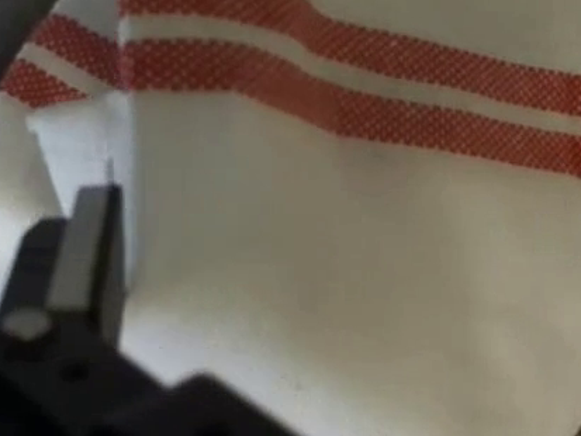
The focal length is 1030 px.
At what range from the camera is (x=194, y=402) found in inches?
3.83

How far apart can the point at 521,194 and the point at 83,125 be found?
0.338ft

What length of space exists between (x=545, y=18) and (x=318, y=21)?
0.189ft

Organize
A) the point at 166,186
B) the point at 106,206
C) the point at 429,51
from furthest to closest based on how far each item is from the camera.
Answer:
the point at 429,51, the point at 166,186, the point at 106,206

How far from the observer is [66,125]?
228mm

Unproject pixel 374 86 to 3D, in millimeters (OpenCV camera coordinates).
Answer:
(19, -30, 236)

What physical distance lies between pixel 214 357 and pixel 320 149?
0.050 metres

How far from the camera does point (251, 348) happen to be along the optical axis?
216 millimetres

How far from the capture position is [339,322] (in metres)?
0.227

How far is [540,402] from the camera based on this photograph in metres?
0.250

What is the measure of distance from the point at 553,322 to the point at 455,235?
0.032 m

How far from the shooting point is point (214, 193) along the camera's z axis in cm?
21.2

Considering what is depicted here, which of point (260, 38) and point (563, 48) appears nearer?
point (260, 38)

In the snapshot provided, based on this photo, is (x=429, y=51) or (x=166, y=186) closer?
(x=166, y=186)

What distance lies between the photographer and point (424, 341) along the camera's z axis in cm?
23.8

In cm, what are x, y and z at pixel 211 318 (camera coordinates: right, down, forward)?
(-1.6, 2.0, 21.2)

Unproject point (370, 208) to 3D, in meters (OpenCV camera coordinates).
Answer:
(0.018, -0.002, 0.234)

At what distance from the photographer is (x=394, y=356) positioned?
0.234 meters

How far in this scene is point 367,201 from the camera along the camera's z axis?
23.4cm

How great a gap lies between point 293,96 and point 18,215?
7.0 centimetres

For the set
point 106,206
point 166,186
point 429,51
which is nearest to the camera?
point 106,206

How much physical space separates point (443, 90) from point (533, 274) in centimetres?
4.8

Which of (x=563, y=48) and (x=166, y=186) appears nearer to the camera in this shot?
(x=166, y=186)
